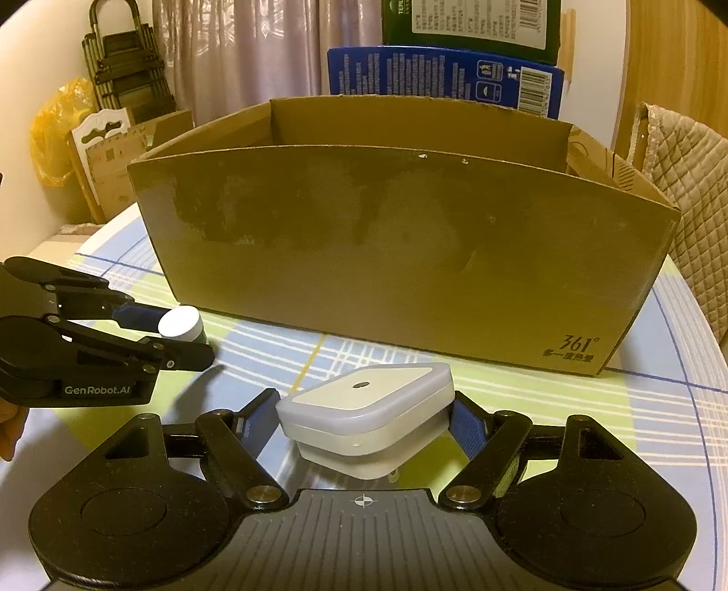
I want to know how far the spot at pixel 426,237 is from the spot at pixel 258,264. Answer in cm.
About 10.4 cm.

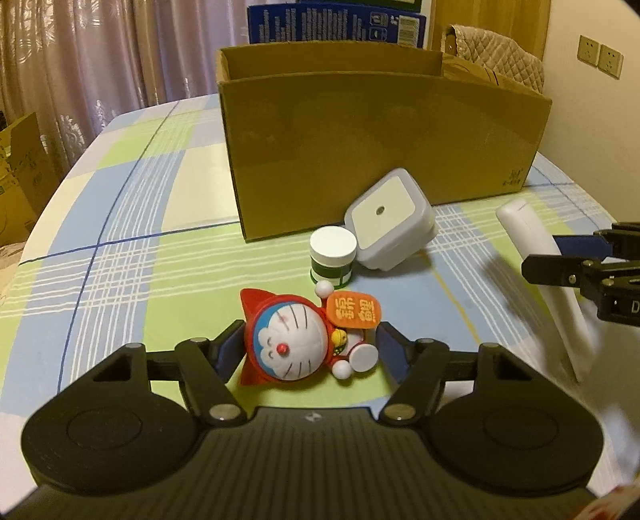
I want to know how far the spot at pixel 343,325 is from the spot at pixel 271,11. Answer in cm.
About 42.0 cm.

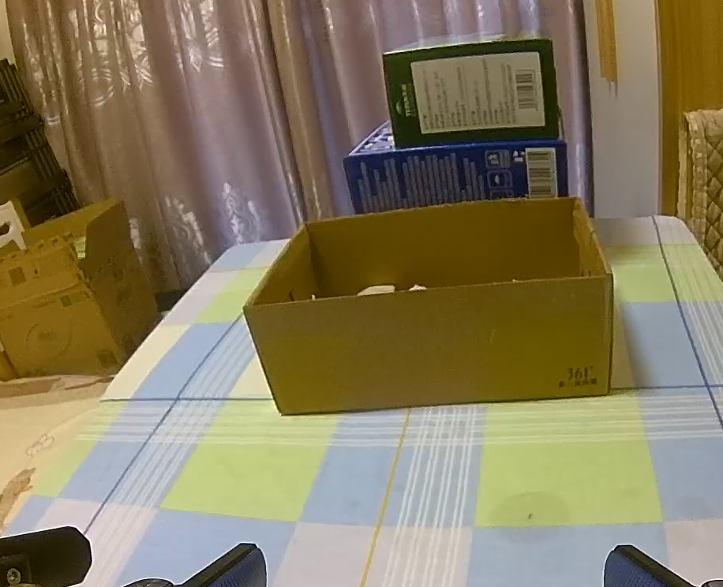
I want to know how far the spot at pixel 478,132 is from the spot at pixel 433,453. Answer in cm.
About 39.8 cm.

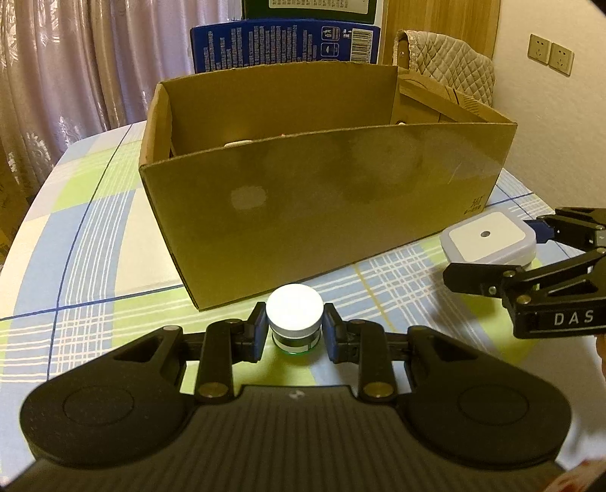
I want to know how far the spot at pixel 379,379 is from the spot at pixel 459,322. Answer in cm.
About 17.9 cm.

